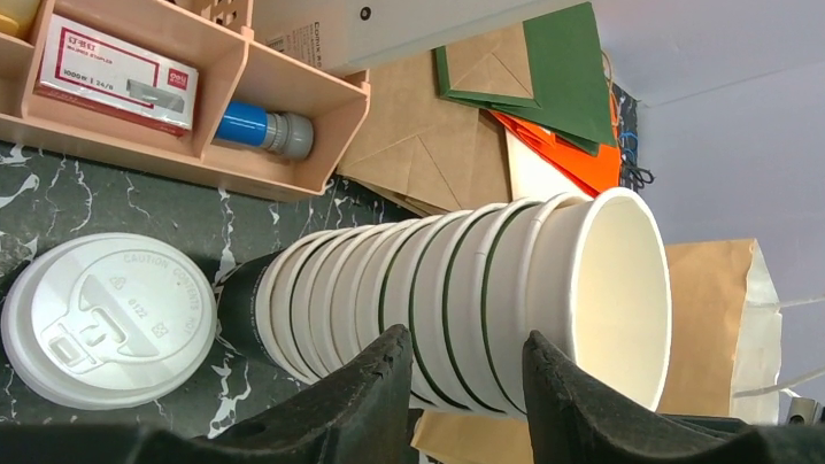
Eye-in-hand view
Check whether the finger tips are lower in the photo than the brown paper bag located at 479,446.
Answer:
no
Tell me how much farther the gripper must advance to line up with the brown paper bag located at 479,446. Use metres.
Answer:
0.080
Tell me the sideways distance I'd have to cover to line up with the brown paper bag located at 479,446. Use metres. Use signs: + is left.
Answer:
-0.009
